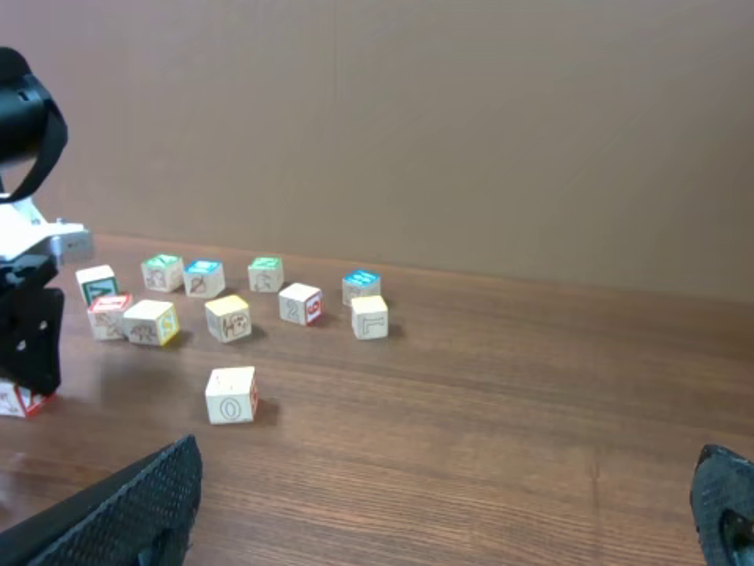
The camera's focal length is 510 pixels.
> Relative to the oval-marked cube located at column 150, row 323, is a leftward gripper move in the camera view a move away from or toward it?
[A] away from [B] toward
[B]
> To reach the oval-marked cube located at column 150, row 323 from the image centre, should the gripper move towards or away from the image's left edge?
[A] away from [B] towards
[B]
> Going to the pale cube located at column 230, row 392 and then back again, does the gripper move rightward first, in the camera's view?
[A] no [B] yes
[A]
